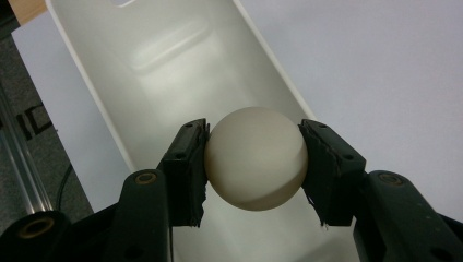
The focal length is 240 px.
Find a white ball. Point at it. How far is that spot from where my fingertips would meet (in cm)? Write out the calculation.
Where the fingertips would meet: at (251, 146), depth ≈ 11.4 cm
White ball: at (254, 158), depth ≈ 8.6 cm
Ahead = object depth - fingertip depth = 8.6 - 11.4 = -2.8 cm
Right of the fingertips ≈ -0.1 cm
Down from the fingertips ≈ 0.3 cm
Distance = sqrt(ahead^2 + right^2 + down^2) = sqrt((-2.8)^2 + (-0.1)^2 + 0.3^2) = 2.8 cm
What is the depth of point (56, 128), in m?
0.24
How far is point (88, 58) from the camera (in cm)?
15.2
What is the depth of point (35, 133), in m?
1.01
